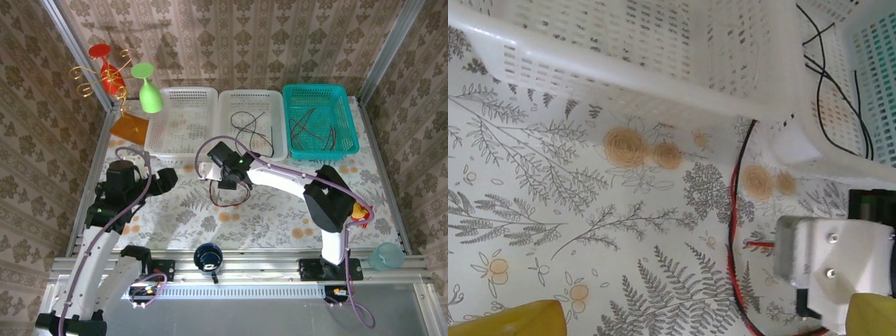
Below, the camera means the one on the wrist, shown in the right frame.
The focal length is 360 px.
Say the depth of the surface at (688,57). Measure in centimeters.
Roughly 39.3 centimetres
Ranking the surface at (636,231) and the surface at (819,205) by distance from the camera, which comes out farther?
The surface at (819,205)
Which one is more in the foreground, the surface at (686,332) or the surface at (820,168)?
The surface at (686,332)
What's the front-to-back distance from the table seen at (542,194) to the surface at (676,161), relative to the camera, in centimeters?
Roughly 6.3 centimetres
